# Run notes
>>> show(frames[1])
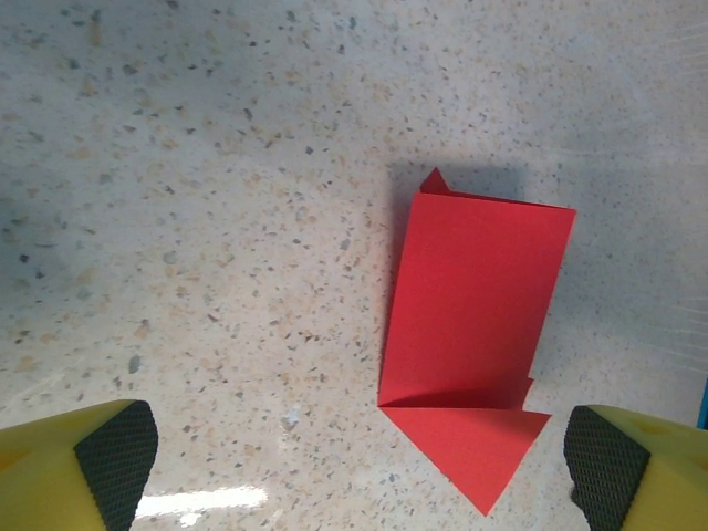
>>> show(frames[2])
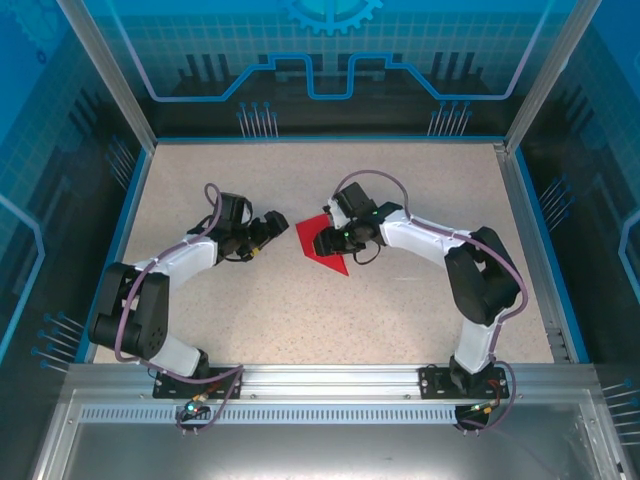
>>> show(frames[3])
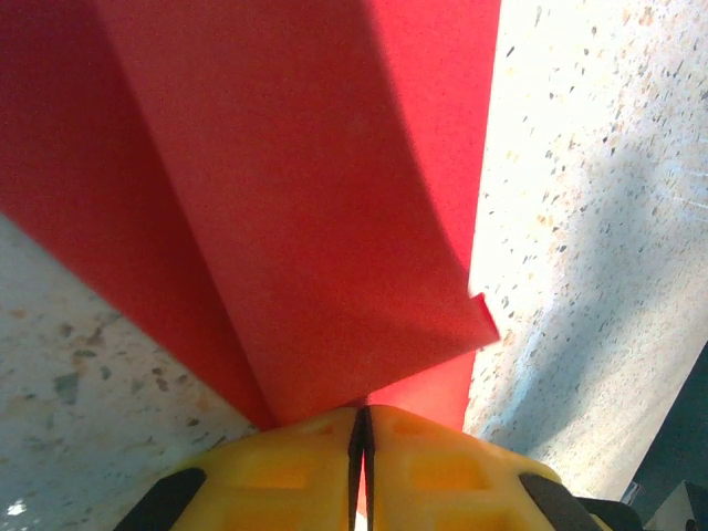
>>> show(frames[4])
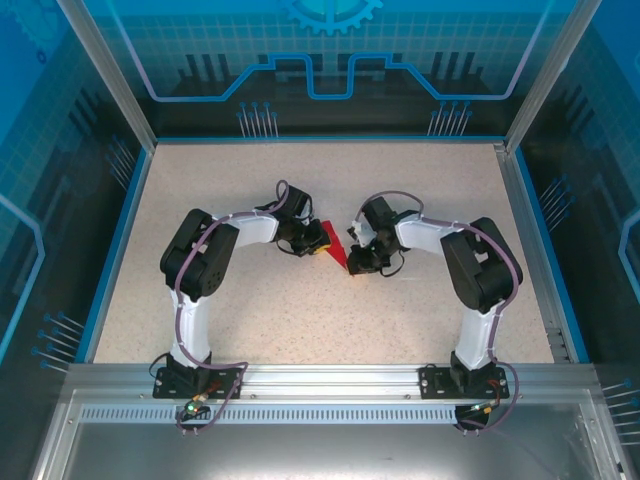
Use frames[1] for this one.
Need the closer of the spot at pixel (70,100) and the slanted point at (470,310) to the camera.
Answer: The spot at pixel (70,100).
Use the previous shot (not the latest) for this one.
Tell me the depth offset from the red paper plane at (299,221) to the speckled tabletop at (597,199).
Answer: 6.8 centimeters.
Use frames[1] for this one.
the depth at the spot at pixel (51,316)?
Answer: 11.5 centimeters.
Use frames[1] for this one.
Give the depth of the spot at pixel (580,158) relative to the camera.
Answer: 28.3 centimeters.
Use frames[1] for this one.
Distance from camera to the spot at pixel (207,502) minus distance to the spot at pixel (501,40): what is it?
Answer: -6.8 centimeters.
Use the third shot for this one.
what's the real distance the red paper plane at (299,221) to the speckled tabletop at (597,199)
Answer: 10.8 centimeters.
